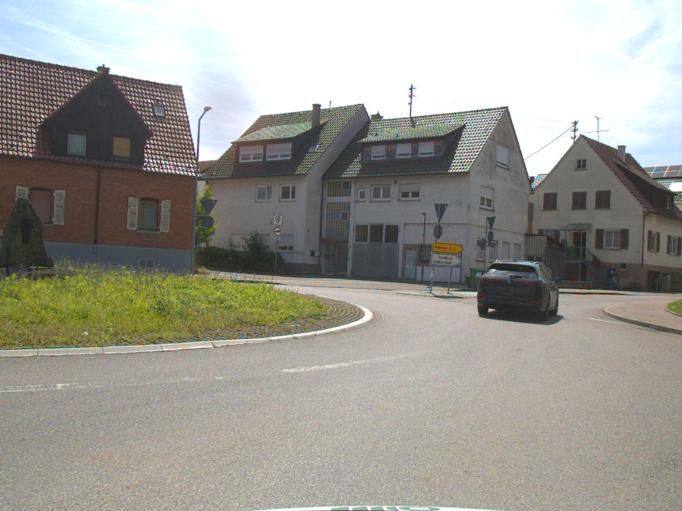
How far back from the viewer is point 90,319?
1057cm

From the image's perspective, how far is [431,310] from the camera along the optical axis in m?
17.8

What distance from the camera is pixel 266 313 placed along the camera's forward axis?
41.2 ft

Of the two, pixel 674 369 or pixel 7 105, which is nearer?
pixel 674 369

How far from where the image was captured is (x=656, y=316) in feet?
65.0

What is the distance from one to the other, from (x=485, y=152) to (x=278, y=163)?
13976 mm

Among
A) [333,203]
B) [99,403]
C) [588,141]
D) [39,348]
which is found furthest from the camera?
[588,141]

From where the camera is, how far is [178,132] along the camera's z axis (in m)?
35.8

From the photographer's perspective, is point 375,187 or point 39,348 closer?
point 39,348

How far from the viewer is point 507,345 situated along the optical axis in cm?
1152

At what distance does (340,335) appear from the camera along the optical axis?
11613 millimetres

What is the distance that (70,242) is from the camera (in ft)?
103

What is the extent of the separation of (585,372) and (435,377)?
7.19ft

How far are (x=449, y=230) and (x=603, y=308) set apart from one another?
654 inches

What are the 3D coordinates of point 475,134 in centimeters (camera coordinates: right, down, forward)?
(832, -715, 4238)

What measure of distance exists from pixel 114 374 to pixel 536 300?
455 inches

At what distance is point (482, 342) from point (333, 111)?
132 ft

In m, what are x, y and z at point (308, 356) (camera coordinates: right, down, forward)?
(-0.44, 1.31, 9.40)

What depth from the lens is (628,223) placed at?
47.3m

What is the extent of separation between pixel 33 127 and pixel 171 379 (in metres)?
28.1

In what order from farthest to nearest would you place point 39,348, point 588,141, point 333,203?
point 588,141, point 333,203, point 39,348

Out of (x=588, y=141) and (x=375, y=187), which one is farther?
(x=588, y=141)

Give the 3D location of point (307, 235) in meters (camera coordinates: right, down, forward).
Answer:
(-2.15, -1.24, 44.61)
